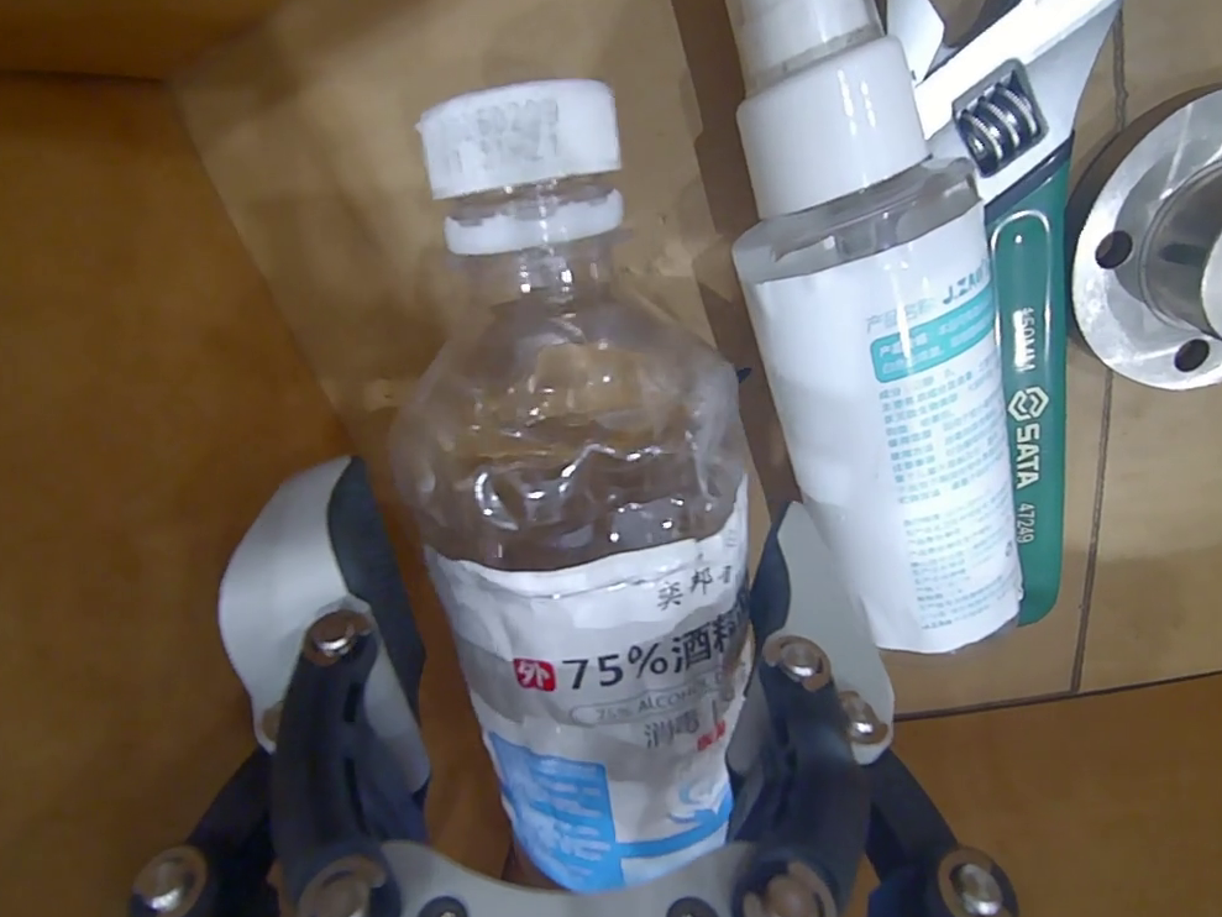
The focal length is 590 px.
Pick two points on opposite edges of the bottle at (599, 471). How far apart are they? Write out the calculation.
Real span ≈ 6.2 cm
Edges: (420, 532), (740, 425)
Apparent span = √((740 − 420)² + (532 − 425)²) = 337 px
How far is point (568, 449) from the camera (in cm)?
9.5
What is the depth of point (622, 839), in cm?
12.8
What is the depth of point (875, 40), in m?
0.109
